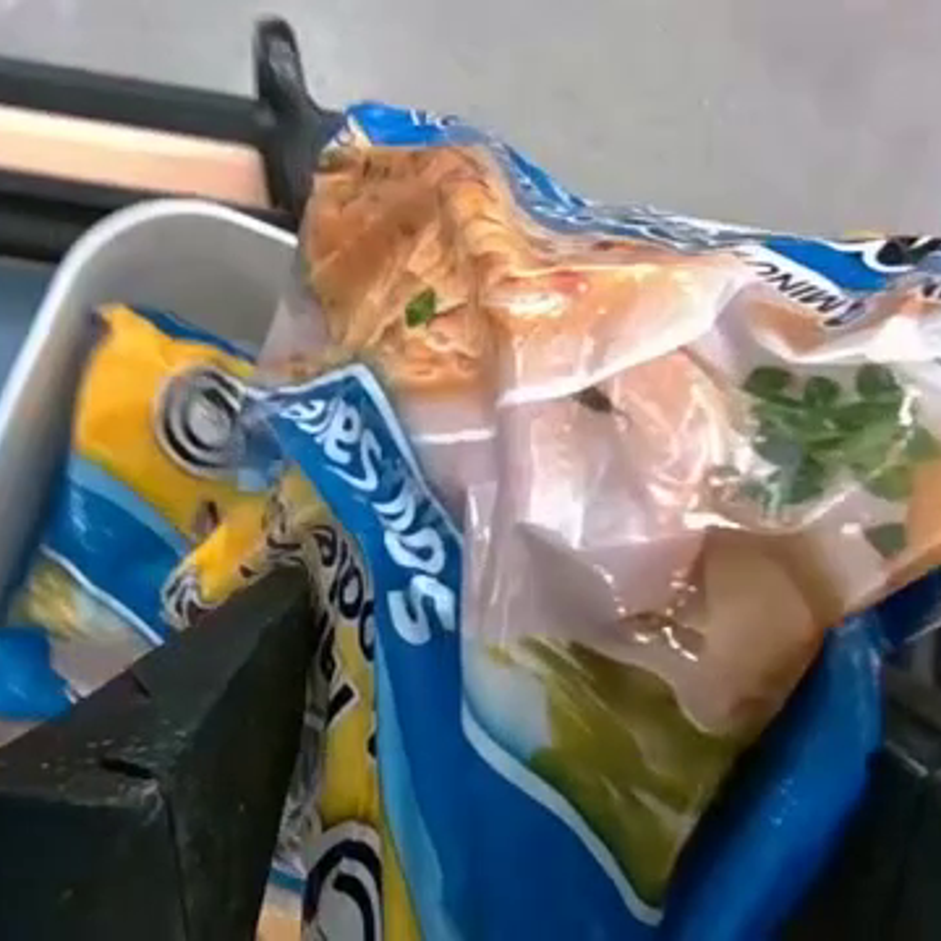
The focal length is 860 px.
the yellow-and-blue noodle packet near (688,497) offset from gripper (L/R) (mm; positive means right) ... +12
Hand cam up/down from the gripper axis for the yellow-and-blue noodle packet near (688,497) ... up
